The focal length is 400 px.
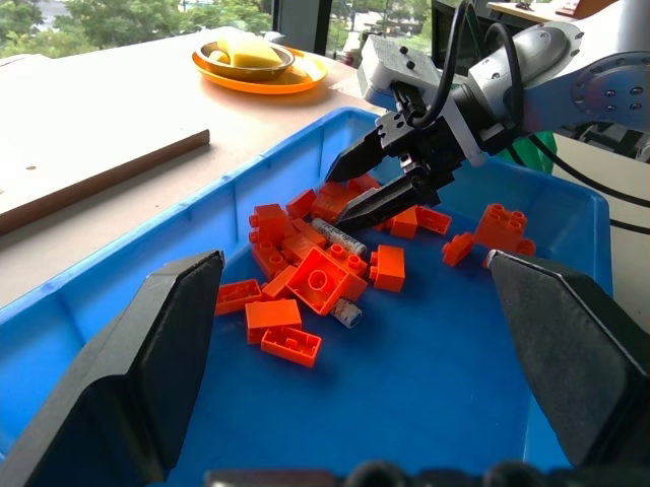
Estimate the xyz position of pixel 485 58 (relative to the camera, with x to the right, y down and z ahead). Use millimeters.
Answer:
(104, -123, 254)

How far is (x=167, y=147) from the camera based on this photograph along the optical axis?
0.363 m

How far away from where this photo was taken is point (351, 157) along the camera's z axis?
324 millimetres

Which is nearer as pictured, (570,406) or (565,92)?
(570,406)

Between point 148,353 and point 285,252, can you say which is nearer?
point 148,353

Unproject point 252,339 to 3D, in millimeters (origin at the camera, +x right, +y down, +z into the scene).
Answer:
(-39, 49, 222)

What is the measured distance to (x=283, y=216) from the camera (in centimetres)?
27.5

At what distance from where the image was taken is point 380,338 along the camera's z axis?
242 millimetres

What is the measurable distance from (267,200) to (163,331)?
0.758 feet

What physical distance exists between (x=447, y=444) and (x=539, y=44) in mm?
226

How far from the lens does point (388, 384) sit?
0.719 feet

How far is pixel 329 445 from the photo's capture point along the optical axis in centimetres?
18.9

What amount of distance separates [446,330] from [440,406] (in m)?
0.054

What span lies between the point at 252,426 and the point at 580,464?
0.152 metres

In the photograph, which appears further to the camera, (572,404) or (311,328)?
(311,328)

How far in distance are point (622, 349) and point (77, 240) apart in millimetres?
309

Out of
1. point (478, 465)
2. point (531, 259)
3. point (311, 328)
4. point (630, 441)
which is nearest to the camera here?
point (630, 441)

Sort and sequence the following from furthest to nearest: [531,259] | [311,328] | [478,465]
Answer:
[311,328], [478,465], [531,259]

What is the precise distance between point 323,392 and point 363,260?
10.8 centimetres

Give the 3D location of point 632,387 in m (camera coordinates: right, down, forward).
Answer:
(0.047, 0.021, 0.060)

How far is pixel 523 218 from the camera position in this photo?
0.293 m

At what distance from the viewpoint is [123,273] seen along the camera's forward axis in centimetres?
19.5

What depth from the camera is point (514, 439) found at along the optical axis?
20.2 cm
